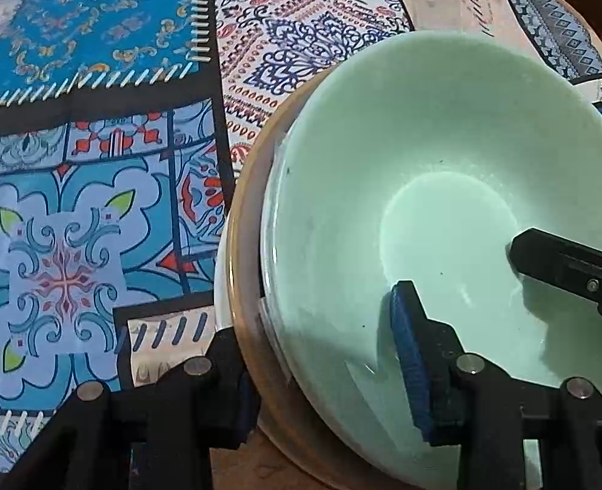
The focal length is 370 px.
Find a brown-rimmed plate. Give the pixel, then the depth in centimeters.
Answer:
(244, 292), 8.8 centimeters

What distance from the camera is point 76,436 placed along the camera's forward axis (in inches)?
2.32

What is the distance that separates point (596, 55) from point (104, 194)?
1.629 ft

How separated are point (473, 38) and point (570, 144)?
61mm

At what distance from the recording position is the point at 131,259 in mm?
171

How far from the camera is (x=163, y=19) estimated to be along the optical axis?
9.03 inches

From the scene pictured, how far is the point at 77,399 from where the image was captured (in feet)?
0.22

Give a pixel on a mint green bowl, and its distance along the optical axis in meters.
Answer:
[426,202], 0.138 meters

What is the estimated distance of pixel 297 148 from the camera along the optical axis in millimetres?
93

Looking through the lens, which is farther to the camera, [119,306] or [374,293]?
[119,306]

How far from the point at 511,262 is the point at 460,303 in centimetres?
3.1

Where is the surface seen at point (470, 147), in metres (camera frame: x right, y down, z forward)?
(0.069, -0.039, 0.138)

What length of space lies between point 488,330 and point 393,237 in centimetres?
5.3

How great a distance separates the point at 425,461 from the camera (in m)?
0.08

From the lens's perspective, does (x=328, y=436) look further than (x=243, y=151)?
No

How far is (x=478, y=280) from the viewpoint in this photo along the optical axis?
0.13 meters

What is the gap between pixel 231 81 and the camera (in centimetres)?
21.0

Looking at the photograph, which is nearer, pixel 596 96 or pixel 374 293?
pixel 374 293

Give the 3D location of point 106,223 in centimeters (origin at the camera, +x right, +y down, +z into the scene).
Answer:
(-10.1, -0.8, 17.4)
